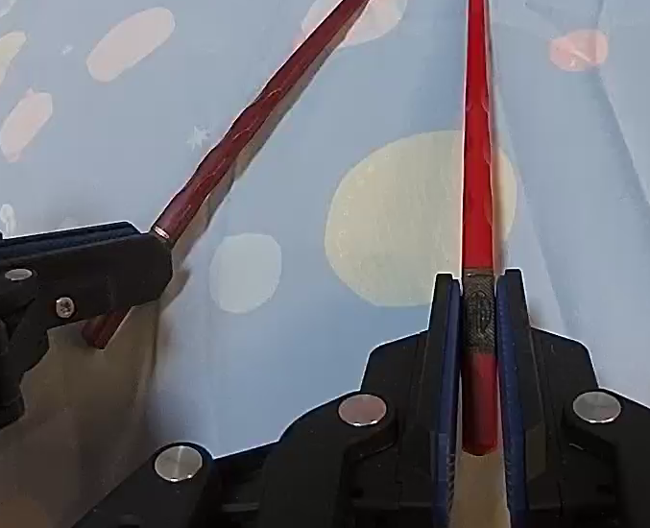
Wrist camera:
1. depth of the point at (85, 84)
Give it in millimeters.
249 mm
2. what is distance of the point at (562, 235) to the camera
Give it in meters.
0.14 m
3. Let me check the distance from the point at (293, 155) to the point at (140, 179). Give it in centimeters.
6 cm
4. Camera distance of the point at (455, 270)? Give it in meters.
0.14 m
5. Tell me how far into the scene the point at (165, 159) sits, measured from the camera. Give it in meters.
0.20 m
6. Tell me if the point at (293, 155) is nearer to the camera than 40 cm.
yes
